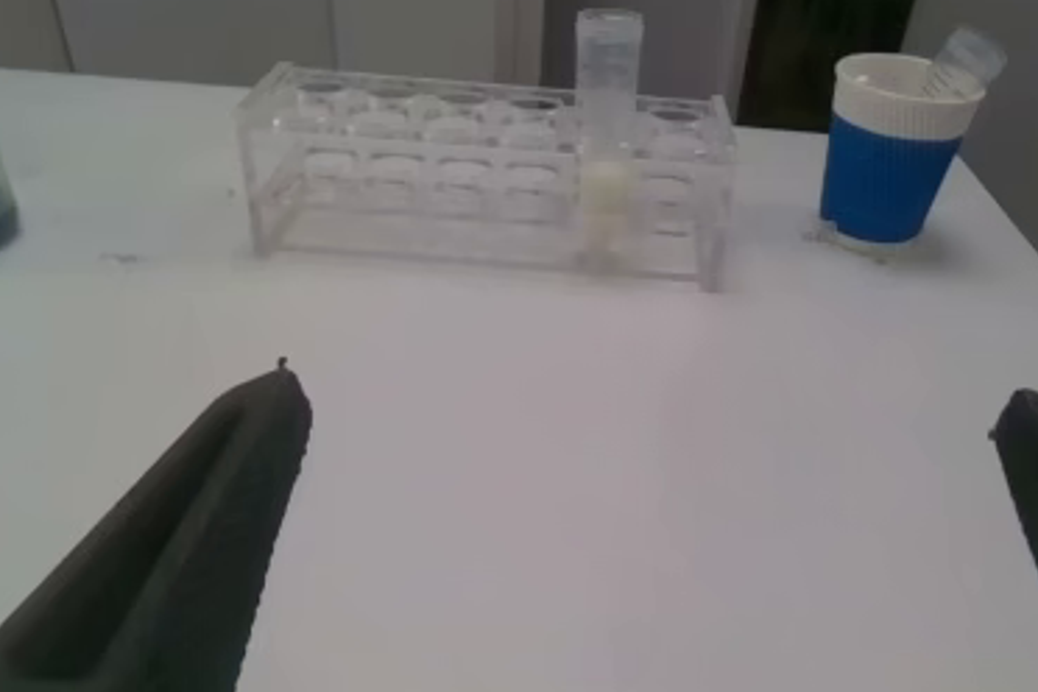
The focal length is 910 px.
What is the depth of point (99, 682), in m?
0.073
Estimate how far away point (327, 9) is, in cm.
128.5
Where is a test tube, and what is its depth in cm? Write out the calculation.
Pixel: (606, 149)
Endpoints: (607, 261), (611, 9)
Apparent size = sqrt((611 - 607)^2 + (261 - 9)^2) = 252 px
Physical size: about 11.8 cm
Distance from the camera = focal length * physical size / apparent size = 910 * 11.8 / 252 = 42.6 cm
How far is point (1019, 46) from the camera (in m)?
1.394
